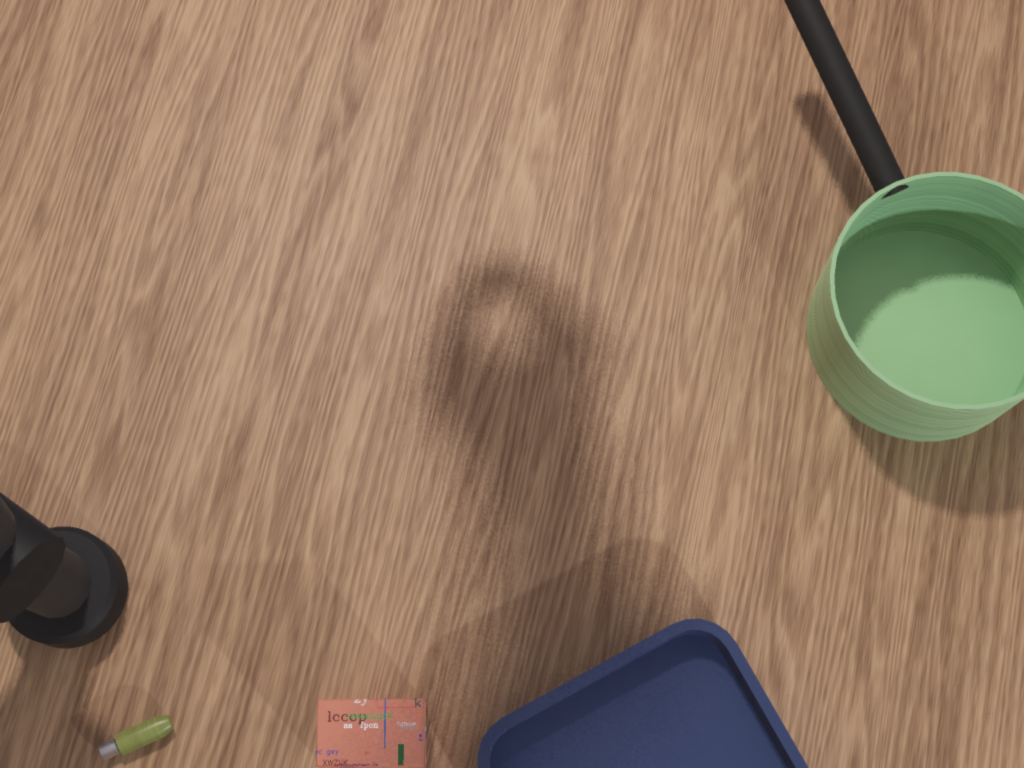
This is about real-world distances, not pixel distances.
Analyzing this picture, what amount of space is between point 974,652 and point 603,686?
10.12 inches

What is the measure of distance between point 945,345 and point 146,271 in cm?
59.2

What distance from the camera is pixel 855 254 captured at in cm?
106.3

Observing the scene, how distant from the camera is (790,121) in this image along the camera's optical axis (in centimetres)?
109.9

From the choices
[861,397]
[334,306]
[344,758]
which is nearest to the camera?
[344,758]

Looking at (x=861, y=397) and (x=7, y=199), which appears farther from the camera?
(x=7, y=199)

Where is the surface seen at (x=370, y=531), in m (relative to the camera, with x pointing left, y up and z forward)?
(0.100, -0.104, 1.009)

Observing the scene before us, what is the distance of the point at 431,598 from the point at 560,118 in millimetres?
381

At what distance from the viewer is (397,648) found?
98.5cm

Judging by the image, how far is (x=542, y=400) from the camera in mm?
1036

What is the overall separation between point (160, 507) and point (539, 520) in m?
0.269

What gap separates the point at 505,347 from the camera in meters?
1.048

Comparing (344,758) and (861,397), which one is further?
(861,397)

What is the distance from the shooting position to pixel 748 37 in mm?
1120

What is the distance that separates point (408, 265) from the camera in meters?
1.066

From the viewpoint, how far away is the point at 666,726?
967 mm

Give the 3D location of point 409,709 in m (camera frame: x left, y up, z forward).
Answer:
(0.066, -0.211, 0.925)
